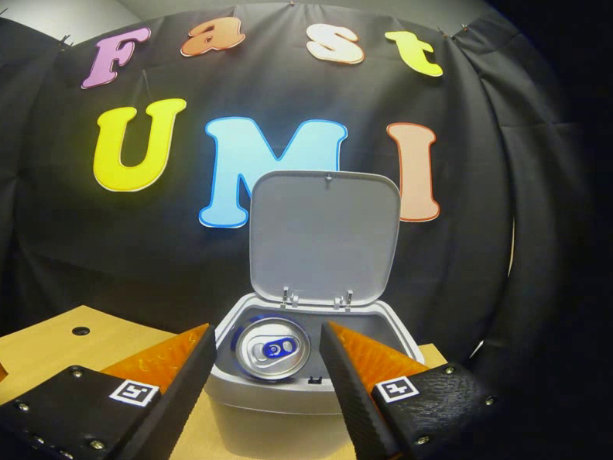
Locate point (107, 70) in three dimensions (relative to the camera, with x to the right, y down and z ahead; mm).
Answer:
(-631, -608, 434)

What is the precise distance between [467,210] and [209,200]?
711 mm

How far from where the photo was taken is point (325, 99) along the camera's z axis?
1.831 feet

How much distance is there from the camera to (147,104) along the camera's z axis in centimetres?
48.8

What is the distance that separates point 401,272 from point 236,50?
848 millimetres

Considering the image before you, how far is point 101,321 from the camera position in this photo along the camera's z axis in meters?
0.479

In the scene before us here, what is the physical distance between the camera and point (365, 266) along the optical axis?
323mm

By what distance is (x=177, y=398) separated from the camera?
2.54 inches

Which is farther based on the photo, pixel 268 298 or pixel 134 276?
pixel 134 276

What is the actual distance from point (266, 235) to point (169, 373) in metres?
0.241

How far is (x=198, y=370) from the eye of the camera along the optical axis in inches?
3.82

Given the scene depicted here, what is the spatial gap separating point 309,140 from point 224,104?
0.243 m

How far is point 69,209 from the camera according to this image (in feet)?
1.540

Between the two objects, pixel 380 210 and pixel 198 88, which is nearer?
pixel 380 210

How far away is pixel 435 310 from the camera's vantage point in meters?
0.627

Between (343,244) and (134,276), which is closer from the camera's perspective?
(343,244)

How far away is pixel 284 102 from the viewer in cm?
54.5

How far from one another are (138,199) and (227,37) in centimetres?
63.2

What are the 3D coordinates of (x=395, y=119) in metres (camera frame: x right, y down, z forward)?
(0.256, -0.335, 0.584)

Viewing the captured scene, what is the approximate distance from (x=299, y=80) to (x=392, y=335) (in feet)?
2.201

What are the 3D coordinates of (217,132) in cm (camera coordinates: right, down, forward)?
(-20.6, -26.6, 52.1)
